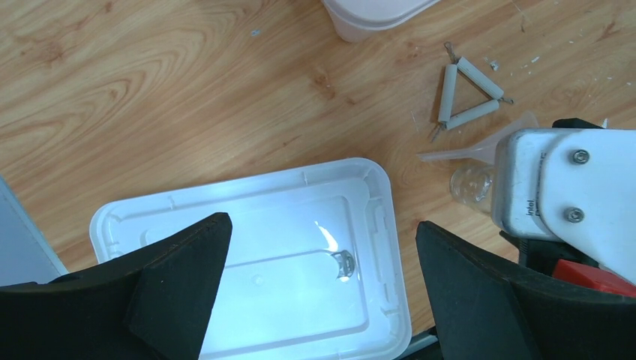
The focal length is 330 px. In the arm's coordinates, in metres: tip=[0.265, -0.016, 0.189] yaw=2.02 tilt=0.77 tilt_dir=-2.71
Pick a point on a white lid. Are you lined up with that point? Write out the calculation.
White lid: pixel (298, 311)
Going straight down, the gripper lands at: (321, 184)
Gap right in the image ~ -0.023 m
Gap up in the image ~ -0.137 m
Image right, in the arm's axes = (cos(yaw), sin(yaw)) = (cos(2.02), sin(2.02)) = (-0.434, 0.901)
Image up, in the arm's axes = (-sin(yaw), cos(yaw)) = (-0.901, -0.434)
Move = gap right * image right + gap up * image up = -0.023 * (-0.434, 0.901) + (-0.137) * (-0.901, -0.434) = (0.133, 0.039) m
Goal = tip + move = (0.265, -0.016) + (0.133, 0.039) = (0.398, 0.023) m
Distance to move = sqrt(0.133**2 + 0.039**2) = 0.139 m
Lined up (within 0.02 m)? 0.139 >= 0.02, so no
